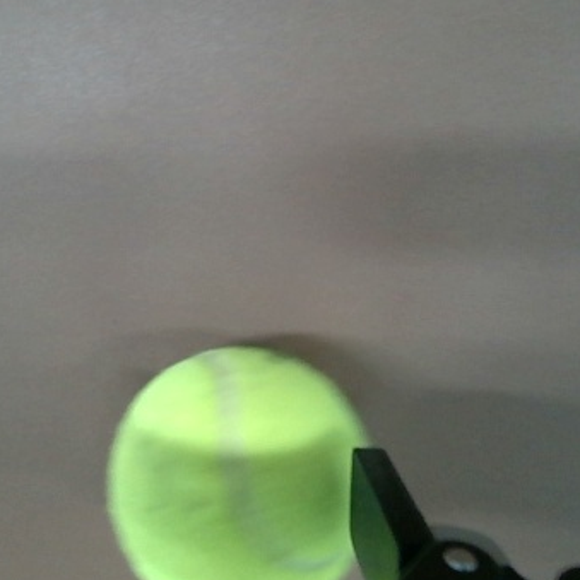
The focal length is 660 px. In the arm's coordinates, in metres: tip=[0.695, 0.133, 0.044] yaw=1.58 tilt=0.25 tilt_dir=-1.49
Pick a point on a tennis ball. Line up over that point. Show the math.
Tennis ball: pixel (230, 454)
Going straight down, the gripper lands at: (172, 447)
Error right in the picture ≈ 0.016 m
Error up in the picture ≈ 0.000 m
Picture right, in the arm's axes = (cos(yaw), sin(yaw)) = (cos(1.58), sin(1.58)) = (-0.009, 1.000)
Picture up, in the arm's axes = (-sin(yaw), cos(yaw)) = (-1.000, -0.009)
Move = error right × picture right + error up × picture up = 0.016 × (-0.009, 1.000) + 0.000 × (-1.000, -0.009) = (0.000, 0.016) m
Target = tip + move = (0.695, 0.133) + (0.000, 0.016) = (0.695, 0.149) m
Length of the move = √(0.000² + 0.016²) = 0.016 m
Lined up already (within 0.02 m)? 0.016 < 0.02, so yes
